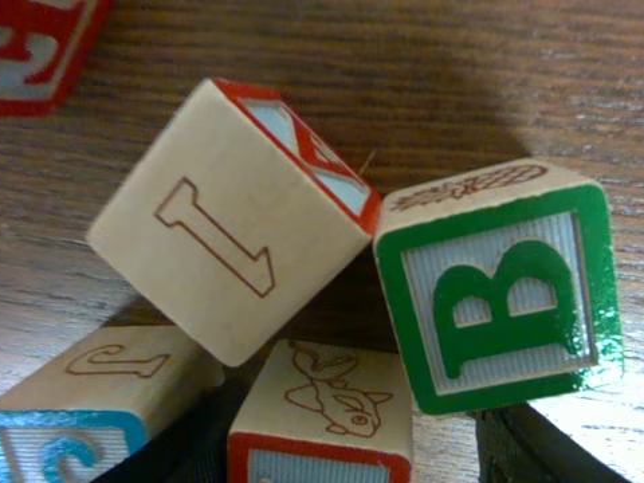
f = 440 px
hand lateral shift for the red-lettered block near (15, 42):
left: 0.055 m
